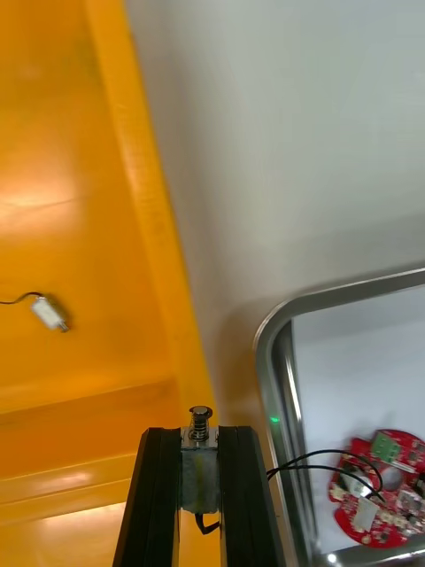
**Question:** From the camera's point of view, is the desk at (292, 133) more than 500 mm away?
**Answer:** nope

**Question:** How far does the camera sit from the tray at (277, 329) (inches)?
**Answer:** Looks like 8.5 in.

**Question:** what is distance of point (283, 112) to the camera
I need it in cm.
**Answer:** 21.8 cm or so.

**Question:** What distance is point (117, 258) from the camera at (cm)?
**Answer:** It's 23.1 cm away.

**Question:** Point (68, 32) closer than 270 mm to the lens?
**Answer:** yep

